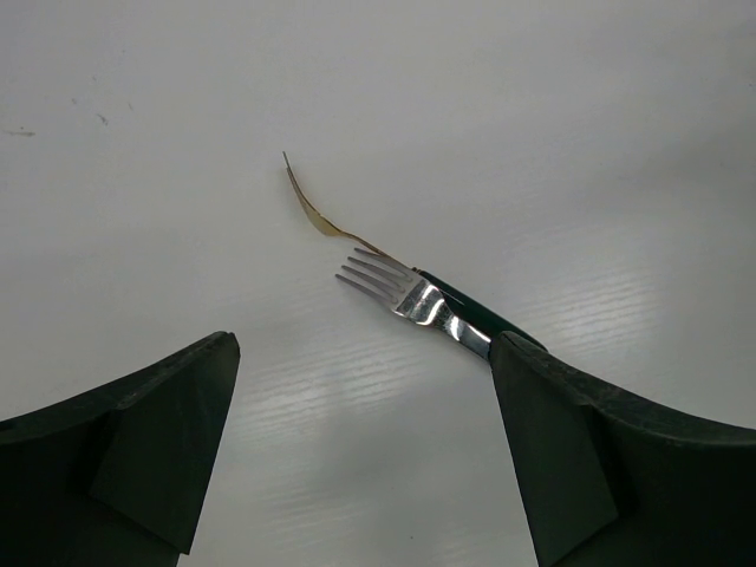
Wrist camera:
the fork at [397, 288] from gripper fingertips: 12 centimeters.
